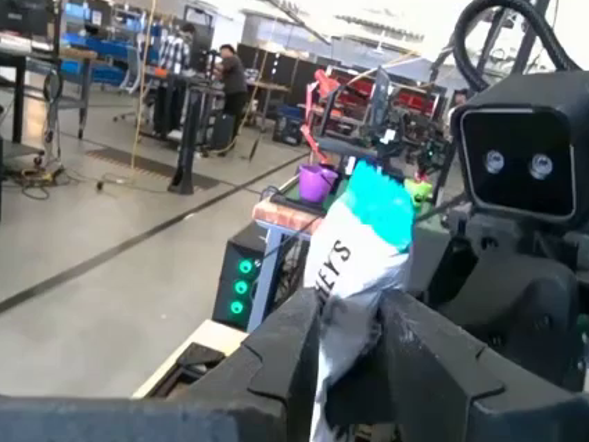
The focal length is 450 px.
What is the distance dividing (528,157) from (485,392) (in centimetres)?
12.8

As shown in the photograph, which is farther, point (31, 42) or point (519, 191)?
point (31, 42)

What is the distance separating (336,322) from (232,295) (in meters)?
2.253

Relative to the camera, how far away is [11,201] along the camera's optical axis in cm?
344.5

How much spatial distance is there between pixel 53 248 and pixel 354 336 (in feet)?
10.551

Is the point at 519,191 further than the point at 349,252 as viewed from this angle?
Yes

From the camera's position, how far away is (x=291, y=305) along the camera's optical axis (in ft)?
0.302

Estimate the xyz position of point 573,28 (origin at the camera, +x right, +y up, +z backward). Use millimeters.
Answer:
(2562, 1769, -4024)

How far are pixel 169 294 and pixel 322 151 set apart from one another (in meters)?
1.255

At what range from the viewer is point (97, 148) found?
5327 mm

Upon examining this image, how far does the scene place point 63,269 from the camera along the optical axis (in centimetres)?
270.9

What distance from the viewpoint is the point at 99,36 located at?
5.451m

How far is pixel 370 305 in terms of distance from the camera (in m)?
0.106

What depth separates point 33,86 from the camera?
179.63 inches

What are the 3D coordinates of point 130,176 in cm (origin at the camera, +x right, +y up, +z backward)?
(-168.8, 45.6, -473.4)

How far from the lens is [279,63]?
5800 millimetres

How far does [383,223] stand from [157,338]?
2.366 meters

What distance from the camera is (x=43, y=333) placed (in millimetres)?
2118

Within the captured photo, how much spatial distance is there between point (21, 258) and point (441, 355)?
122.94 inches

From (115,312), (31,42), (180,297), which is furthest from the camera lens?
(31,42)

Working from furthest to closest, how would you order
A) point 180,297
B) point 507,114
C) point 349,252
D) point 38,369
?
point 180,297 > point 38,369 > point 507,114 > point 349,252

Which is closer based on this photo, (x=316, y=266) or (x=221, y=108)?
(x=316, y=266)

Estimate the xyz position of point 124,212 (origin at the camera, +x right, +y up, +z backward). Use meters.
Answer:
(-1.420, 0.066, -3.812)
